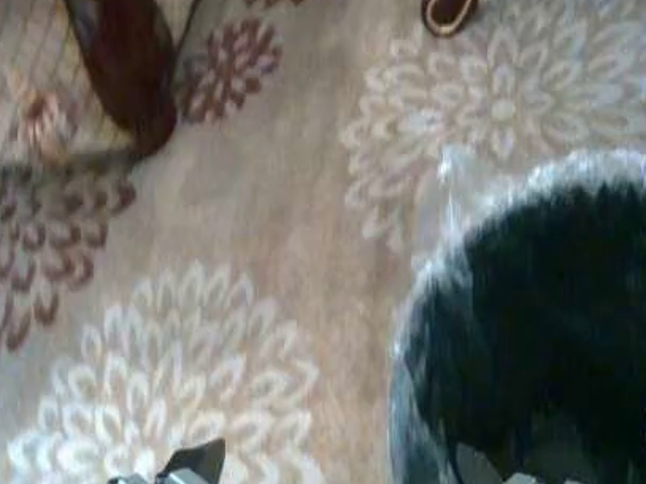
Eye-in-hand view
Query: how far apart the spot at <100, 181> and the spot at <151, 99>
(in centimeters) A rough figure will do.
Result: 16 centimetres
Query: what's the real distance the spot at <226, 32> to the spot at <402, 83>
(in centimeters) A rough figure will do.
Result: 40 centimetres
Query: Depth to the spot at <402, 83>, please. (in centimeters) A rough figure will do.
Result: 80 centimetres
Query: What's the camera depth reading for the spot at <226, 32>, in centimeters? A rough figure will do.
Result: 103 centimetres
Query: Report the depth value at the spot at <253, 238>. (in centimeters) A rough figure will do.
Result: 74 centimetres
Query: Estimate the distance that separates the spot at <286, 467> and the spot at <346, 397>. (in centimeters) A rough figure will do.
Result: 9 centimetres
Query: How far into the scene is the spot at <286, 467>, counting from the camera, in centimeters? A rough figure will do.
Result: 56 centimetres
Query: Checking: how far is the spot at <100, 181> from my camera right now, in centimeters? A rough figure will do.
Result: 92 centimetres
